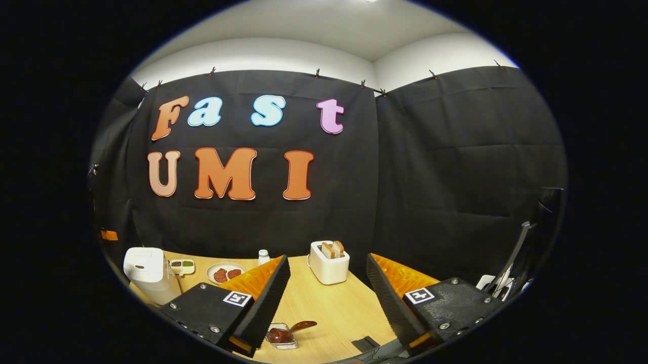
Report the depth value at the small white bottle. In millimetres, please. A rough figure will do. 540
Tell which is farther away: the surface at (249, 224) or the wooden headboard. Not visible
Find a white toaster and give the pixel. (328, 263)
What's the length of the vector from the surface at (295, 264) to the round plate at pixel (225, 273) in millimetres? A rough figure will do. 369
